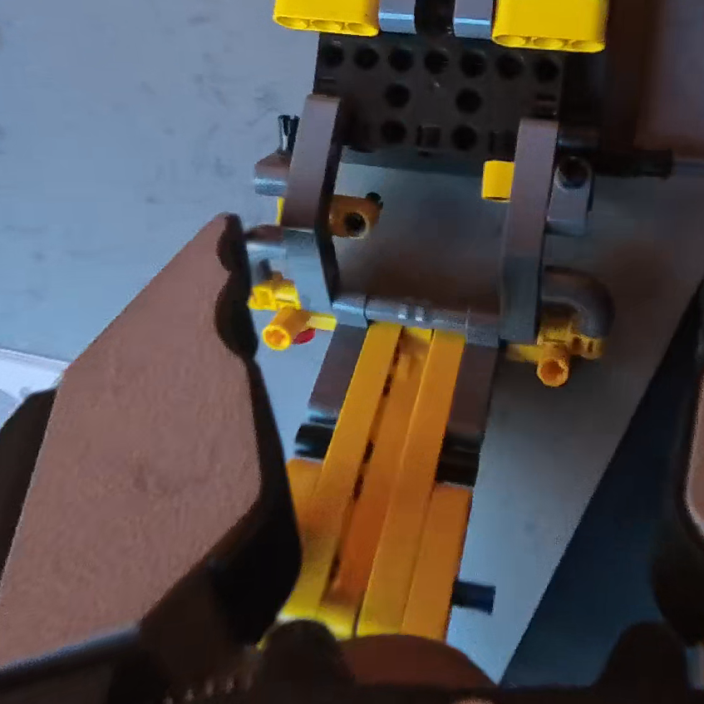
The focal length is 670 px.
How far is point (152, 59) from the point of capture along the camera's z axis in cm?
19.0

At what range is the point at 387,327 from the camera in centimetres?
15.4

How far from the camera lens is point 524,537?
6.54 inches

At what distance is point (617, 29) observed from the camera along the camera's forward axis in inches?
5.64

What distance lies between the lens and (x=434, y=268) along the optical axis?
6.62 inches

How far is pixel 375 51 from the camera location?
0.144 meters

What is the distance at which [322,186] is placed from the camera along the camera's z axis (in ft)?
0.458

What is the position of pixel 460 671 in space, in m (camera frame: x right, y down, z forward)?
(0.019, 0.051, 0.114)

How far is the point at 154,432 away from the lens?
0.290 ft

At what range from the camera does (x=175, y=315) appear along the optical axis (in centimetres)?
10.6
